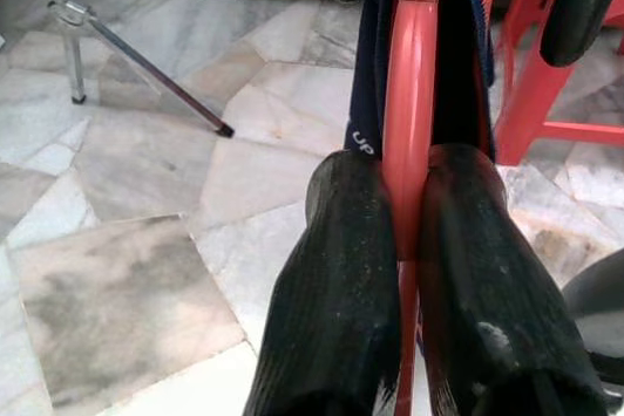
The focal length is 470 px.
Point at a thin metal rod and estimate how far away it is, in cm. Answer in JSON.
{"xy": [113, 39], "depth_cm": 86.1}
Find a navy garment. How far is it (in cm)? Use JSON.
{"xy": [467, 24], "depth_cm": 11.2}
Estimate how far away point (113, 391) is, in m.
0.764
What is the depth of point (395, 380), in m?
0.061
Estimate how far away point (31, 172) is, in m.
1.012
